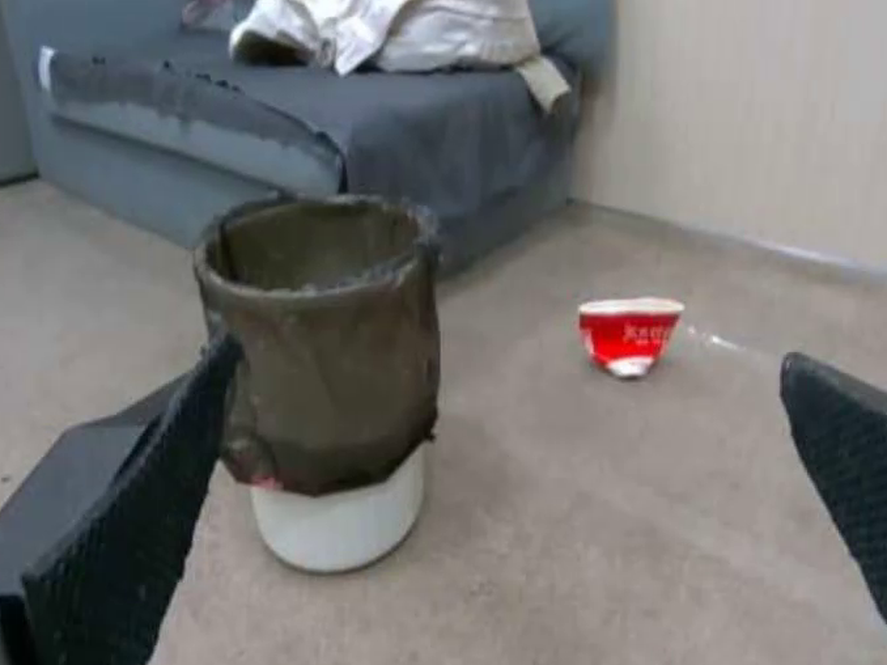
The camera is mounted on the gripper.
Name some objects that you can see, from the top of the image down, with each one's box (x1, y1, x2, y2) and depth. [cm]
- trash can: [194, 196, 440, 571], 56.3 cm
- red paper cup: [578, 297, 684, 378], 100.4 cm

